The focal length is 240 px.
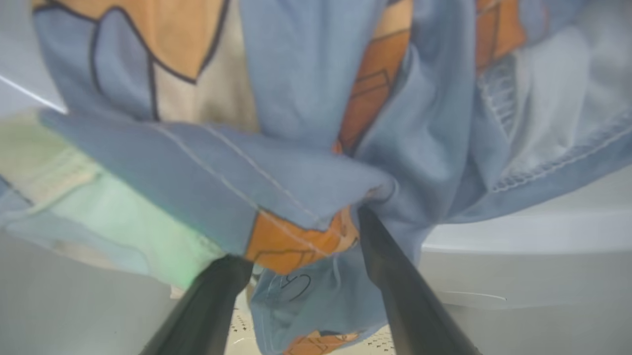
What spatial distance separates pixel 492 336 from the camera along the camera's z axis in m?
0.317

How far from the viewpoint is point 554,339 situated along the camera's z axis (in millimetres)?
326

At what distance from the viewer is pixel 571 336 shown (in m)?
0.332

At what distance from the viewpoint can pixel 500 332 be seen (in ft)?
1.055

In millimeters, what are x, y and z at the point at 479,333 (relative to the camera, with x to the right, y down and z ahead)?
(222, 218, 316)

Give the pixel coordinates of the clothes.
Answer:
(301, 167)

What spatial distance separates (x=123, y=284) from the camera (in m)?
0.292

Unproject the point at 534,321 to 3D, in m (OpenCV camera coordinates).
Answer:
(0.321, 0.218, 0.335)

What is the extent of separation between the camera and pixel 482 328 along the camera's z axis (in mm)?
319

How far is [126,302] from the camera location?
0.284 metres

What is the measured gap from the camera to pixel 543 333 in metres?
0.329
